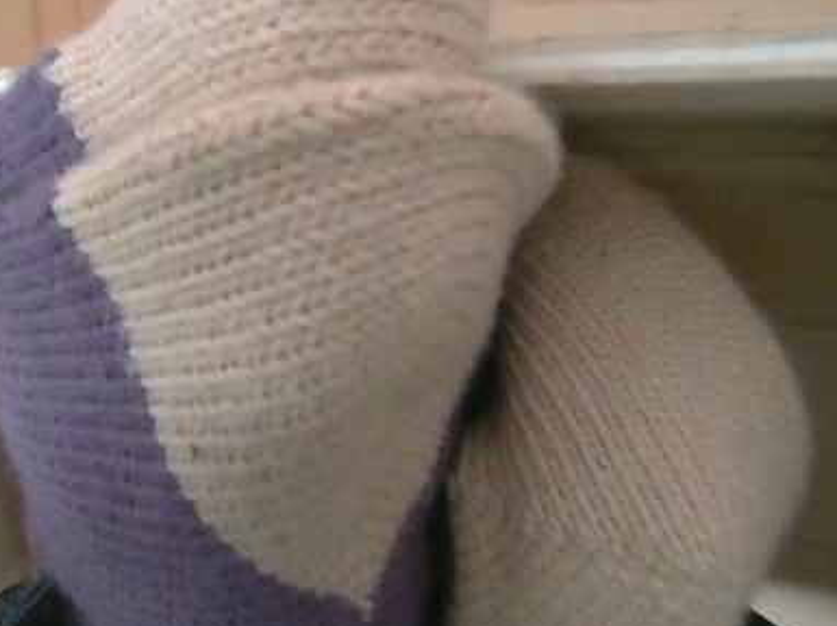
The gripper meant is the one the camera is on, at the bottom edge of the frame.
what move, relative to the hand itself, reaches the sock at x=253, y=201
(in metres) Leave out the unit. Count left and up and forward as positive. (0.008, 0.054, -0.015)
